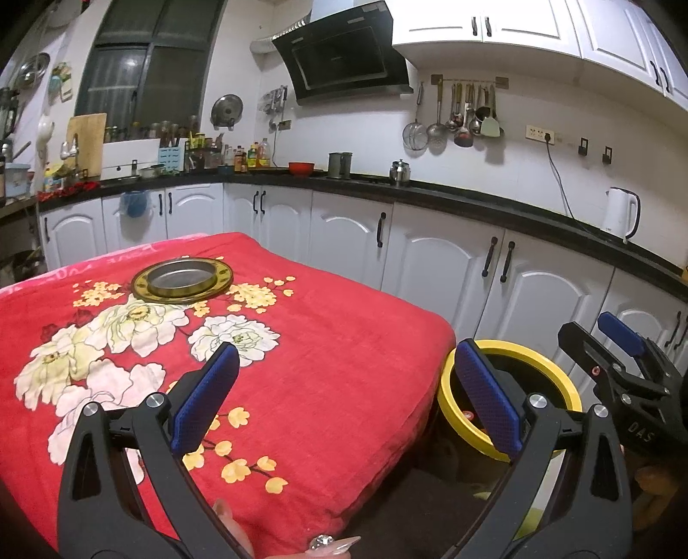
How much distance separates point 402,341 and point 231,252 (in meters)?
0.428

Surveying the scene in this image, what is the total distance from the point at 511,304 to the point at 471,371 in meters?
0.784

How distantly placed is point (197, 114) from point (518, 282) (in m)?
2.431

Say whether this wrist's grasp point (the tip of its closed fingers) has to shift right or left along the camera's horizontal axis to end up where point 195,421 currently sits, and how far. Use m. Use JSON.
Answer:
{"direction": "left", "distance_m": 0.046}

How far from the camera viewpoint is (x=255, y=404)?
0.709 ft

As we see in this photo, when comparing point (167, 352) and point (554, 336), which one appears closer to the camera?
point (167, 352)

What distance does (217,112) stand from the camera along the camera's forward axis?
5.745 ft

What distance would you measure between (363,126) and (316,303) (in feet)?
4.724

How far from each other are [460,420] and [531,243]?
0.605 metres

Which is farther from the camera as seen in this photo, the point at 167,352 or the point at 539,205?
the point at 539,205

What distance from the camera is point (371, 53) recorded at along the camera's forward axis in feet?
3.584

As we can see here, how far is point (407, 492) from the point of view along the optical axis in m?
0.227

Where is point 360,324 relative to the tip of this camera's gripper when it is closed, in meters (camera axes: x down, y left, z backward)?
(0.037, -0.025, -0.245)

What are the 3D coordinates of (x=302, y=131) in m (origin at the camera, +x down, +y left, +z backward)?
(-1.070, 0.311, -1.778)

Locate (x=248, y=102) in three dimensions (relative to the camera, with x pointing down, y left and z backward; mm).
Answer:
(-1562, 869, -1929)

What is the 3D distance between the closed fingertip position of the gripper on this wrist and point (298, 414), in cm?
13.2

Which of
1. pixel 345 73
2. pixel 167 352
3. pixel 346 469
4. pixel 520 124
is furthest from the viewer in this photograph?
pixel 345 73

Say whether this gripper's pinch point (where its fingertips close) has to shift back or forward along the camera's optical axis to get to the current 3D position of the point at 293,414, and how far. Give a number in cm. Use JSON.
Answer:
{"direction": "forward", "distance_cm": 8.3}

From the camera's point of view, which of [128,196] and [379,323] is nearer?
[379,323]

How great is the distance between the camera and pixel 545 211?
96.8 cm

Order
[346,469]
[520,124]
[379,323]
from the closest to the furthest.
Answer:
[346,469], [379,323], [520,124]

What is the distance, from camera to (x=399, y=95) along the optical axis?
1.274 metres

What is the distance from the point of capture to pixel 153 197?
120.5 centimetres

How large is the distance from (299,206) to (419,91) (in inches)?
37.63

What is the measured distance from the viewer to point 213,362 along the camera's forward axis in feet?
0.282

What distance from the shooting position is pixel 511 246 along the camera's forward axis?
670 millimetres

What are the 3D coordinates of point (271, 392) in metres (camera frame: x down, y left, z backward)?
(0.117, 0.071, -0.235)
